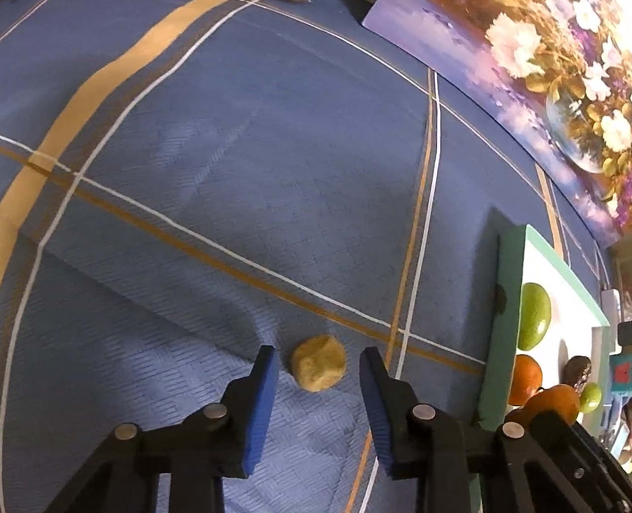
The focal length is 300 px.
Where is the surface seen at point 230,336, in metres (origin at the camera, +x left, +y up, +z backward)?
(0.039, -0.036, -0.129)

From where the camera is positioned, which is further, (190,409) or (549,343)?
(549,343)

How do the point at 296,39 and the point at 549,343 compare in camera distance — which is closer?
the point at 296,39

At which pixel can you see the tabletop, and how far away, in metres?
[213, 174], 0.146 metres

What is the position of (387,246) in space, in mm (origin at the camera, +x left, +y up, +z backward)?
(-43, 6, -177)

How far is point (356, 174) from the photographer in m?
0.183

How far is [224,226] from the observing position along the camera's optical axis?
14.2 cm

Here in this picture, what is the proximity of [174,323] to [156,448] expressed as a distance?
0.235 feet

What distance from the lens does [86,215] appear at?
115mm

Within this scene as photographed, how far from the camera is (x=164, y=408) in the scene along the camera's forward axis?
10.8cm

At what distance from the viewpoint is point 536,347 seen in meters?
0.215

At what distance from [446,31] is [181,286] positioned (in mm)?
346

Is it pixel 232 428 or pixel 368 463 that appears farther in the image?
pixel 368 463

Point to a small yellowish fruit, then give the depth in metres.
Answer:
(317, 362), 0.124 metres

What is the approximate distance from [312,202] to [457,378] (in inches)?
5.76

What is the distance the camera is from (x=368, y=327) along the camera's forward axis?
157 mm

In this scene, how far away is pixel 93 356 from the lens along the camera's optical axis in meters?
0.101

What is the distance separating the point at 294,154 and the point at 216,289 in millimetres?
90

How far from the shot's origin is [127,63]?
5.61 inches
